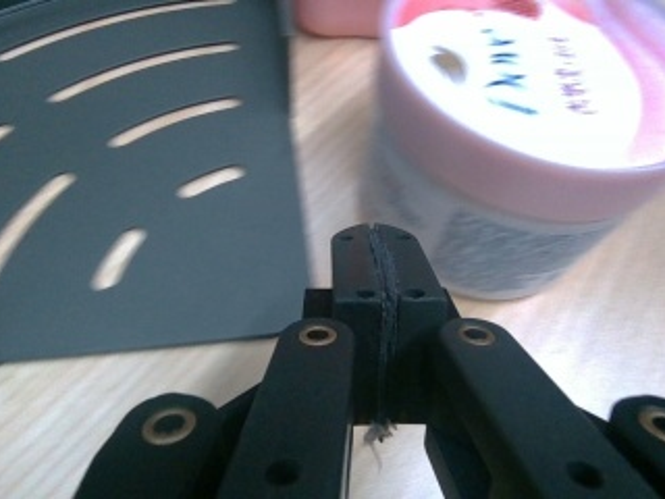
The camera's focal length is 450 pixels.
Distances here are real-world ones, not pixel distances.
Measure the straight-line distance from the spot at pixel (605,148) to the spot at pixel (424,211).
1.9 in

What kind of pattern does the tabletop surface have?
Light wood grain

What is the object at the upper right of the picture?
It is a round pink tub with a lid that has a white label on top.

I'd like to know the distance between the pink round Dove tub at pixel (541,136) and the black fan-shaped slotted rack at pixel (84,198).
6.1 in

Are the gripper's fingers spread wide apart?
No

